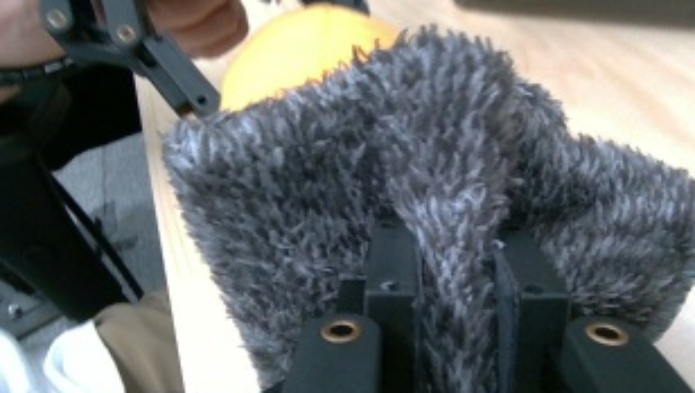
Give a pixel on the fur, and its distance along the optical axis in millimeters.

<450, 204>, 82 millimetres

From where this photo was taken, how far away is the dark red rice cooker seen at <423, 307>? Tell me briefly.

The camera can't see the dark red rice cooker from here.

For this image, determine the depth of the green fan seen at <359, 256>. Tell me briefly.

I can't tell, because I don't see any green fan.

